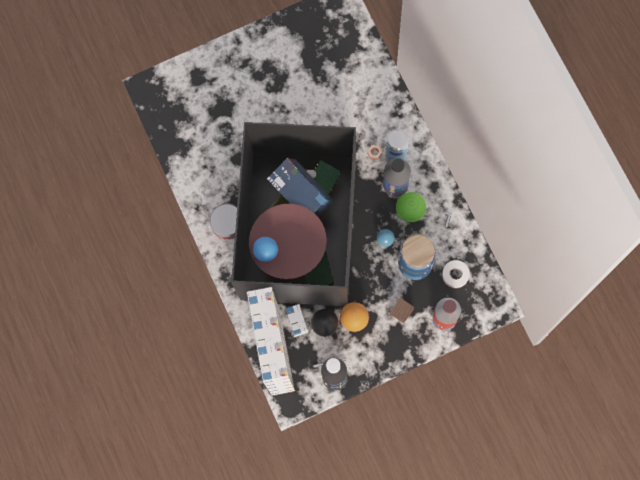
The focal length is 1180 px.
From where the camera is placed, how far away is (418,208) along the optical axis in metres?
2.843

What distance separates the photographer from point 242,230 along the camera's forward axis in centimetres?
279.3

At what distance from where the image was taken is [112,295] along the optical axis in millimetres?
3810

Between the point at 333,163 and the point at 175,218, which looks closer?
the point at 333,163

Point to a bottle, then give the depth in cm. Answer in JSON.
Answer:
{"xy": [396, 177], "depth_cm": 279.0}

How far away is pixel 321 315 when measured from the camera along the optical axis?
9.146 ft

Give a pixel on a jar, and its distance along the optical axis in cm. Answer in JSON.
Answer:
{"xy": [416, 257], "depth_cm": 273.6}

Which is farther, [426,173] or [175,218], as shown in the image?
[175,218]

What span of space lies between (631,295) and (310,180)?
1.448 meters

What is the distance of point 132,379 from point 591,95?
176.3 centimetres

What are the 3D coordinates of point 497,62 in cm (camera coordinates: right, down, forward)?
(41.1, -41.1, 273.9)

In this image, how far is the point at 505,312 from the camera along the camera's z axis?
2.841 meters

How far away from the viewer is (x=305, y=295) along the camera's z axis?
2.752 m

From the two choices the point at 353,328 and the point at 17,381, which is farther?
the point at 17,381

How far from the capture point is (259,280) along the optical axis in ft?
9.429

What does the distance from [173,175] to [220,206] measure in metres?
0.157

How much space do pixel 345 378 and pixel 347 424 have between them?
1.029 m

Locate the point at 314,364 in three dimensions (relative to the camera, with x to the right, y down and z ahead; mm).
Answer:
(-13, 297, 2825)

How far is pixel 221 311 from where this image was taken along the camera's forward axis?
149.10 inches
